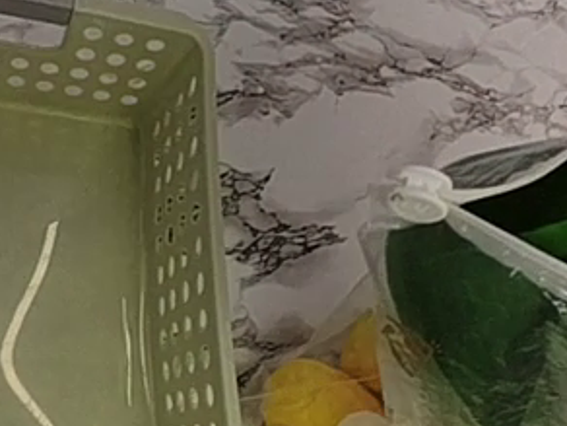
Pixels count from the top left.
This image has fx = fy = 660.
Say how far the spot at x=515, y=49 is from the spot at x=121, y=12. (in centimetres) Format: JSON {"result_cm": 38.8}
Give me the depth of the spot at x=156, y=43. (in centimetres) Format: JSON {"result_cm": 28.7}
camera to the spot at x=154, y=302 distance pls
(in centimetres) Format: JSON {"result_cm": 30.5}
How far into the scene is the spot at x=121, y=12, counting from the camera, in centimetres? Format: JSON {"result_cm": 27.0}
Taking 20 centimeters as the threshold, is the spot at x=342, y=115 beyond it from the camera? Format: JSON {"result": true}
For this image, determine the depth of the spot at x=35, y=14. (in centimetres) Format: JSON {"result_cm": 25.9}
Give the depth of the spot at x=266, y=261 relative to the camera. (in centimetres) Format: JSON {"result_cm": 35.9}
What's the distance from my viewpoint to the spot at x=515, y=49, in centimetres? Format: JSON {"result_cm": 53.8}
